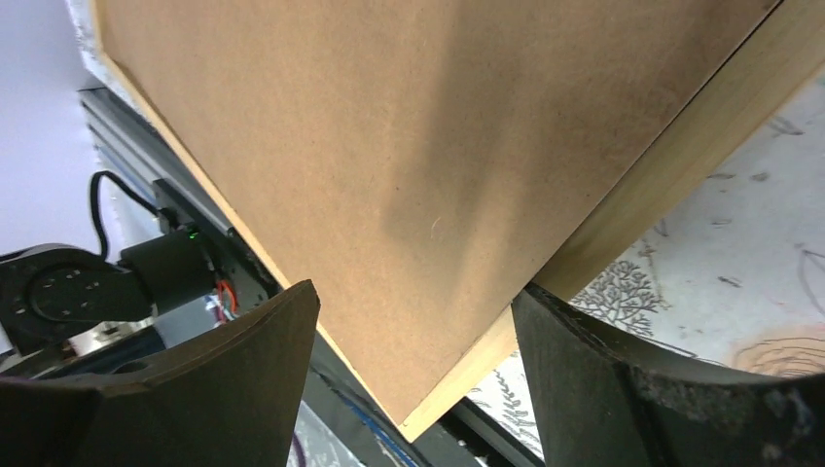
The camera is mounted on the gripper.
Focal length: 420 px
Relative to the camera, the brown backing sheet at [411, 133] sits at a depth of 16cm.
